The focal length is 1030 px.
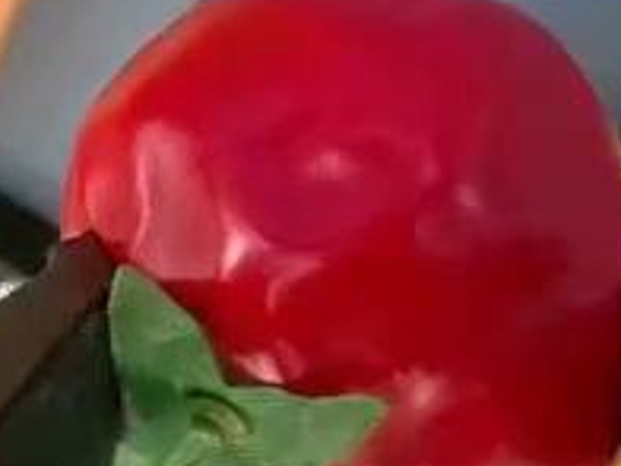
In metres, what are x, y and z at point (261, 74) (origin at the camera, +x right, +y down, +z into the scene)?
(-0.004, -0.014, 0.091)

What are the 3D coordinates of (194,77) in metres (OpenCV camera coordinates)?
(-0.011, -0.014, 0.093)

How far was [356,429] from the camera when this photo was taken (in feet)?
0.29

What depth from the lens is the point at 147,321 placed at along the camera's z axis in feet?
0.30

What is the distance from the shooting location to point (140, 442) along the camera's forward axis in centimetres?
9.4

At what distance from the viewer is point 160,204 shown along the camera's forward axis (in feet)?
0.30

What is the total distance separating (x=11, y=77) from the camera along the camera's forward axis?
23.4cm

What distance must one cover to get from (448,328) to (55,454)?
0.108ft

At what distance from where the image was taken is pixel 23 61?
0.23 meters

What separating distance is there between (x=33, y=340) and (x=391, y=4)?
0.146ft

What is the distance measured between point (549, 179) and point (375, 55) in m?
0.02

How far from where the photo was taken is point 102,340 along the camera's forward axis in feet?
0.29

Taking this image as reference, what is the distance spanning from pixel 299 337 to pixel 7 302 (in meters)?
0.03

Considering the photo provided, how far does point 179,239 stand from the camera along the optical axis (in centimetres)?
9.0

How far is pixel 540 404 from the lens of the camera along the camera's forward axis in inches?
3.56

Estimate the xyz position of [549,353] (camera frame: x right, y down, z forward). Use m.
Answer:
(0.020, 0.010, 0.090)
